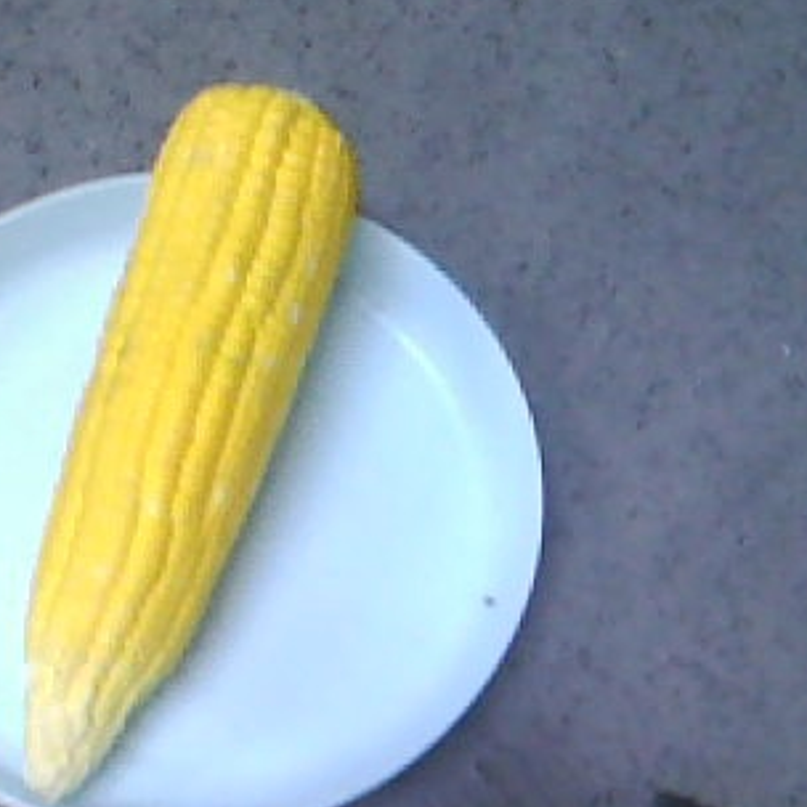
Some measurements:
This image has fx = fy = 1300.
Give your best guess for how wide the corn is. 47 millimeters
